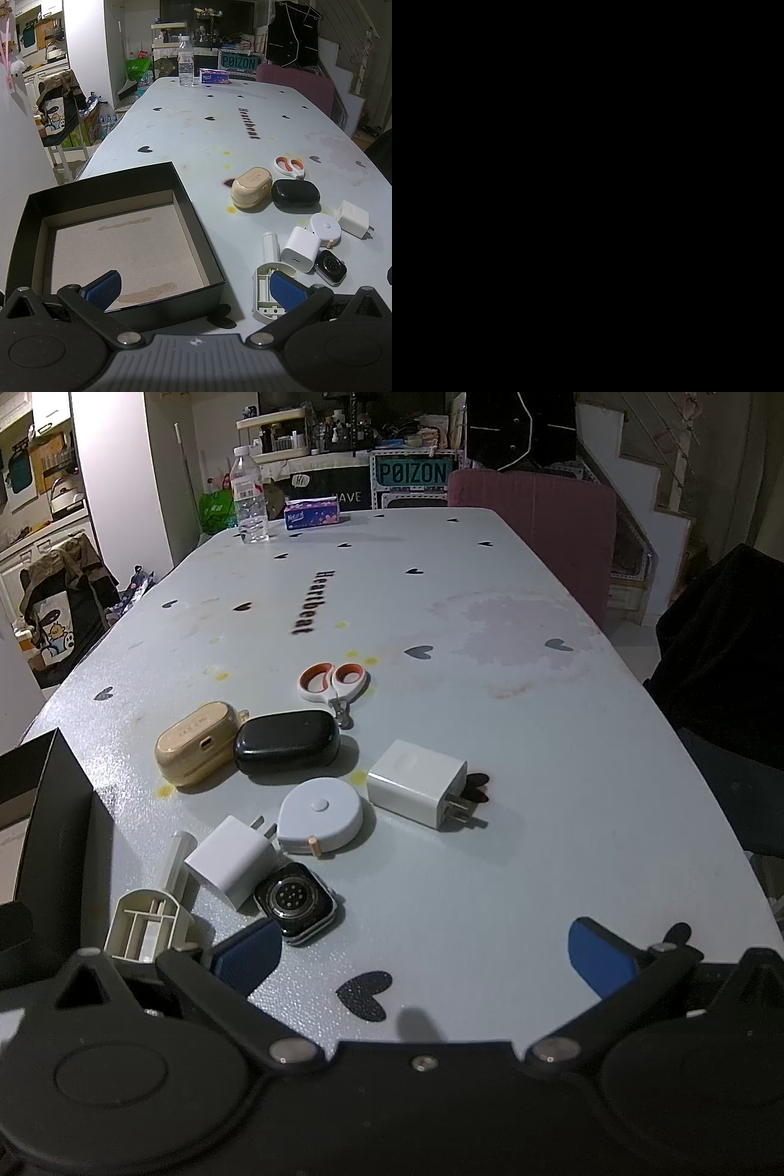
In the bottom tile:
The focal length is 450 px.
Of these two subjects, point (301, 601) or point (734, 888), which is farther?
point (301, 601)

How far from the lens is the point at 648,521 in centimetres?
163.1

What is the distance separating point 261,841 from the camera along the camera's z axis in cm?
24.9

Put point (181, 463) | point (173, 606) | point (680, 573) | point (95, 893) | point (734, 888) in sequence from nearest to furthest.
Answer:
point (734, 888) → point (95, 893) → point (173, 606) → point (181, 463) → point (680, 573)

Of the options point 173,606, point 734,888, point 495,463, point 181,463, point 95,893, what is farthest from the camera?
point 181,463

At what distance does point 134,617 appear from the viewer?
0.60m

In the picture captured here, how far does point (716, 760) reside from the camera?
0.77m

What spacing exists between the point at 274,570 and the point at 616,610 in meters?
1.97

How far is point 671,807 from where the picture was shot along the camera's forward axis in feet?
0.93

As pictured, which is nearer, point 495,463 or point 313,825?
point 313,825

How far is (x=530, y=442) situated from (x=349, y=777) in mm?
1832

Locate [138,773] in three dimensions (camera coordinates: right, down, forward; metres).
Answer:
(-0.216, -0.012, 0.339)

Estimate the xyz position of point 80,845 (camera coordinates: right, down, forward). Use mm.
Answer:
(-232, 41, 273)

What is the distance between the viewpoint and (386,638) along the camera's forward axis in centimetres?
46.3

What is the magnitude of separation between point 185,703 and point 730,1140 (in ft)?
1.53

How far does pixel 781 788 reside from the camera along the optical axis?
702 mm

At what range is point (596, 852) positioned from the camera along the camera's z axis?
10.24 inches

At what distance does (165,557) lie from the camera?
1.81m

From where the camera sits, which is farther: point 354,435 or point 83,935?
point 354,435

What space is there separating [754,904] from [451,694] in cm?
29.4

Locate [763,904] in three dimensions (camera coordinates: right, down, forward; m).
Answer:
(0.248, 0.077, 0.217)

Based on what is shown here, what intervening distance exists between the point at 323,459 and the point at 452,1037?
2.15 meters

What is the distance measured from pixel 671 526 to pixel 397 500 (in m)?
1.33
